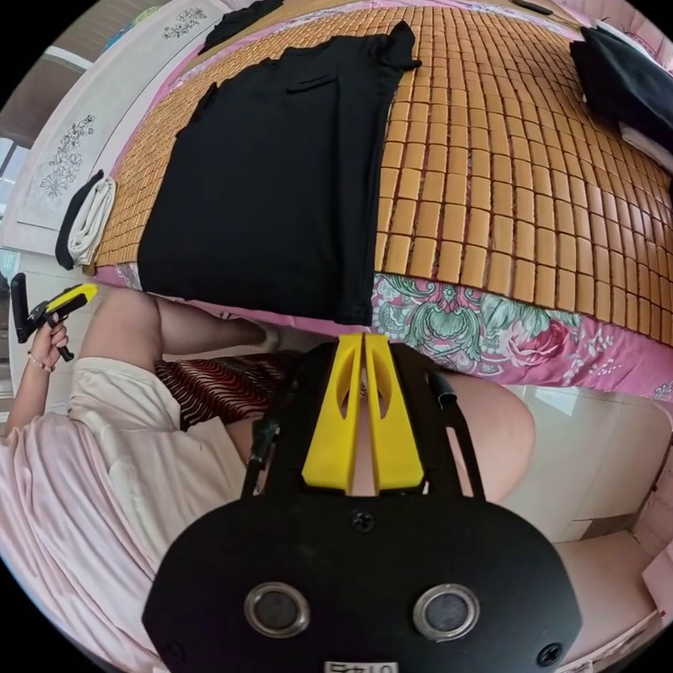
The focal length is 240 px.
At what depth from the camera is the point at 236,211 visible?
25.0cm

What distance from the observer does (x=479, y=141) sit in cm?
15.5

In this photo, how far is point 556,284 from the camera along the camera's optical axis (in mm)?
138

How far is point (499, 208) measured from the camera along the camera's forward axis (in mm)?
153

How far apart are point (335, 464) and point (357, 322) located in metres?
0.155

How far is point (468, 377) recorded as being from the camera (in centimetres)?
19.2

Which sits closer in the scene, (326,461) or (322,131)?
(326,461)

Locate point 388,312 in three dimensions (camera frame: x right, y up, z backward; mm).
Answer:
(44, 21, -196)

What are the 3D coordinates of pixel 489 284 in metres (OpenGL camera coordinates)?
(0.119, 0.041, -0.157)

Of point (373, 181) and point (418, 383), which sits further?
point (373, 181)

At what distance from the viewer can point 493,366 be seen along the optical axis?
17.7 centimetres

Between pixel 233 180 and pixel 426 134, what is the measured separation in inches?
9.37

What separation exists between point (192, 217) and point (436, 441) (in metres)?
0.379

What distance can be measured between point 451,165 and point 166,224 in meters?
0.406

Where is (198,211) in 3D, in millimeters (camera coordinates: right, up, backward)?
(-197, 171, -276)

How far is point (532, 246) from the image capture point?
0.471 ft

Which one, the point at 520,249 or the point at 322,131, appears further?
the point at 322,131

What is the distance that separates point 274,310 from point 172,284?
20.7 centimetres

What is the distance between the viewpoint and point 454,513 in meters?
0.041

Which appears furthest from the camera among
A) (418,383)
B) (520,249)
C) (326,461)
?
(520,249)

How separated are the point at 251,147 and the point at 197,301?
0.754 ft

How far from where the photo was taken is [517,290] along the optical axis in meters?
0.149

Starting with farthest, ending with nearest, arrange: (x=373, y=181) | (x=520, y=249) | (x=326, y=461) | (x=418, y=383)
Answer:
(x=373, y=181) > (x=520, y=249) > (x=418, y=383) > (x=326, y=461)
